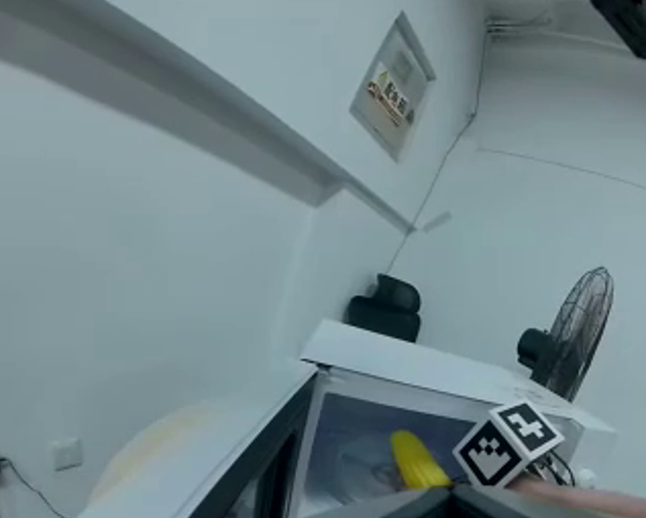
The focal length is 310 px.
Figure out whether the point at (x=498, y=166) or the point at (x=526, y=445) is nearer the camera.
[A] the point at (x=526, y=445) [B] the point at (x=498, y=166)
A
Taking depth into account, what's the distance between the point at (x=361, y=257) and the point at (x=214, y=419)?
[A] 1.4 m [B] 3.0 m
A
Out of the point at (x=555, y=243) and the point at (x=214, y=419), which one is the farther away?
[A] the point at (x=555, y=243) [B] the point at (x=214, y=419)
A
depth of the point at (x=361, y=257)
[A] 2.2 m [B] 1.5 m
B
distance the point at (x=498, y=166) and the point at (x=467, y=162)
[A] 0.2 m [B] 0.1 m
A
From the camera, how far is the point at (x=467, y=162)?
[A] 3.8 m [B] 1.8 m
B
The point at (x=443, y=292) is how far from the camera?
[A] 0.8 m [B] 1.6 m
B
